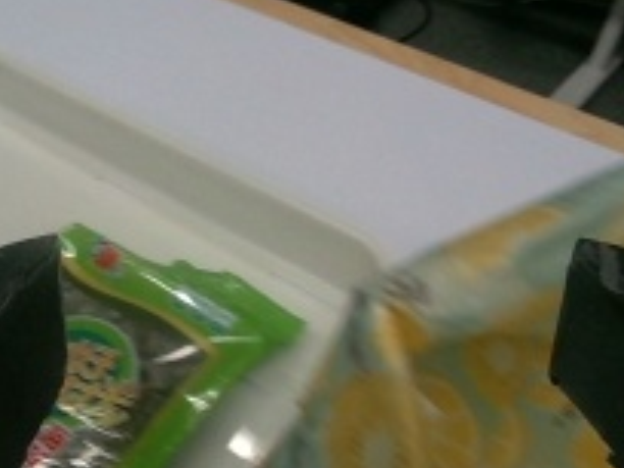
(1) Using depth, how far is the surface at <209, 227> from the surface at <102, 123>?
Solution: 8.3 cm
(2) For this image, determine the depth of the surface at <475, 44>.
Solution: 179.2 cm or so.
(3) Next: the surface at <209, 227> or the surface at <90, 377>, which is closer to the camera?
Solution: The closer one is the surface at <90, 377>.
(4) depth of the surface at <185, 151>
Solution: That's 32.2 cm.
